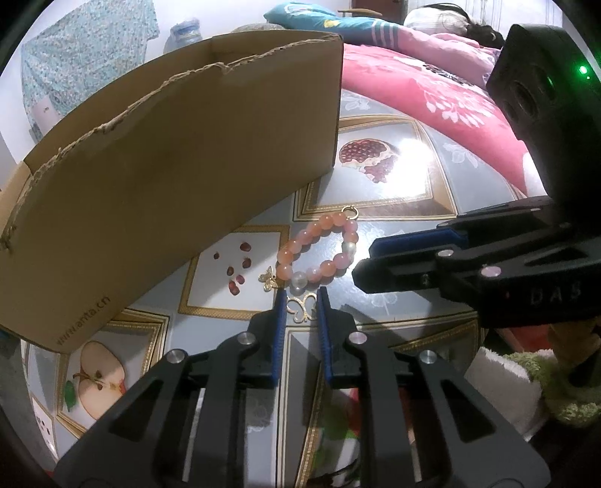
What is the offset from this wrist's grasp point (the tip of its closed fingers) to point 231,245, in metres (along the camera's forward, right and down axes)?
(0.023, -0.049, -0.031)

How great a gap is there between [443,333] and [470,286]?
0.074 m

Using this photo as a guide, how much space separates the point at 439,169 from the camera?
180 millimetres

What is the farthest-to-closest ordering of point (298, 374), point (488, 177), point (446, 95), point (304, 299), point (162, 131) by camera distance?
1. point (446, 95)
2. point (488, 177)
3. point (304, 299)
4. point (298, 374)
5. point (162, 131)

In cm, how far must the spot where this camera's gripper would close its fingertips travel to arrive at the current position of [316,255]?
3.1

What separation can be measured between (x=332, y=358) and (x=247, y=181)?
11.1 cm

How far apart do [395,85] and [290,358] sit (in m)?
0.350

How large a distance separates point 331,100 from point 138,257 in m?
0.159

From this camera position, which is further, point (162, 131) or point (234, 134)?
point (234, 134)

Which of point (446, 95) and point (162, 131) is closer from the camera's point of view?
point (162, 131)

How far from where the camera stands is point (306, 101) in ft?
0.400

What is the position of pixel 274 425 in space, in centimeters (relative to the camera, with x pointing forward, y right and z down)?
(9.1, -1.5, 9.7)

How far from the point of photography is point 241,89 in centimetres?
9.1

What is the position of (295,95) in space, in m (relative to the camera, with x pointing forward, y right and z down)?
(0.114, -0.004, -0.082)

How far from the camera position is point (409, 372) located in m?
0.063

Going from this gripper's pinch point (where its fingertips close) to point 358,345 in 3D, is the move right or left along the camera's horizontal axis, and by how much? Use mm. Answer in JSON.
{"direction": "right", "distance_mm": 20}

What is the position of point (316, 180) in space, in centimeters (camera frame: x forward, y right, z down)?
(18.7, 1.2, -4.9)

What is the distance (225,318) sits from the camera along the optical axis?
0.126 meters

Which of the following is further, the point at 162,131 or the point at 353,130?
the point at 353,130

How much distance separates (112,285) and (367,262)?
152 millimetres

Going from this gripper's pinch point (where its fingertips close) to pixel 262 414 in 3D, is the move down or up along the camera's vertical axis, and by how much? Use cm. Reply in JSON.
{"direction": "down", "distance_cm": 5.7}

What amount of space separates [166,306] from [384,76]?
1.280ft

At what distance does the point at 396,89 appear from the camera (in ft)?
0.836

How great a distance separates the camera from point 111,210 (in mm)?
82

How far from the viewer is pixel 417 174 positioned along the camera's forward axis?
181 millimetres

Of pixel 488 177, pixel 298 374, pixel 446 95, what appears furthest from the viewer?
pixel 446 95

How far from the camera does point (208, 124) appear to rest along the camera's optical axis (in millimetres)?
93
